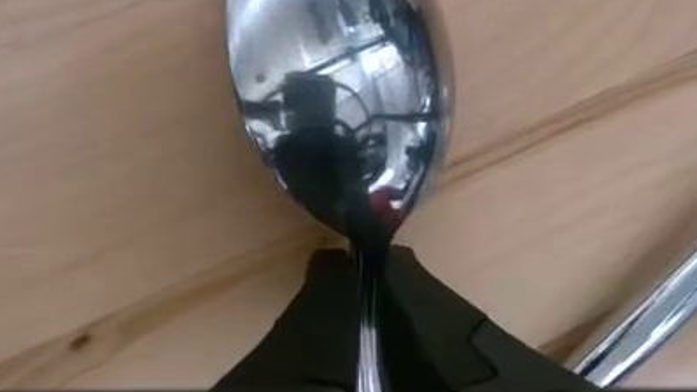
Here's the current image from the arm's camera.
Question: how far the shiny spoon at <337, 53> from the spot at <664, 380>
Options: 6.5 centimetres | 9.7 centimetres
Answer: 9.7 centimetres

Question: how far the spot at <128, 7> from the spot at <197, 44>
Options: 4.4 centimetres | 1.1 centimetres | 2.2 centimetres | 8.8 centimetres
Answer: 1.1 centimetres

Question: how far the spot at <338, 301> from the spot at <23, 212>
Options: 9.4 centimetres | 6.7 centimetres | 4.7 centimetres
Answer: 4.7 centimetres

